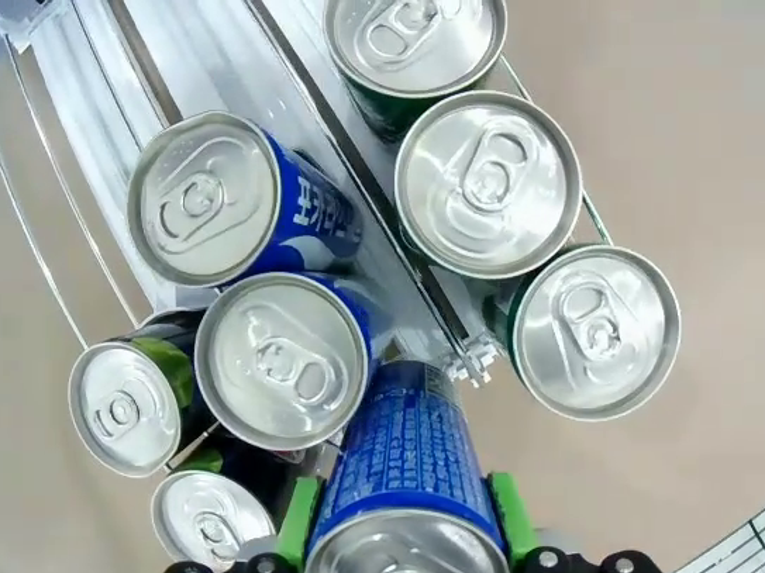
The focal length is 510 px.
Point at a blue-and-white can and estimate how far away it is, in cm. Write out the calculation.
Position in the image: (290, 345)
Edge pixels: (196, 349), (372, 372)
Apparent size = sqrt((372 - 196)**2 + (372 - 349)**2) = 177 px
Actual size ~ 5.2 cm
Distance = focal length * actual size / apparent size = 510 * 5.2 / 177 = 15.0 cm
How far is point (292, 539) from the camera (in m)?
0.11
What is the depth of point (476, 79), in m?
0.13
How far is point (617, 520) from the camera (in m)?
0.31
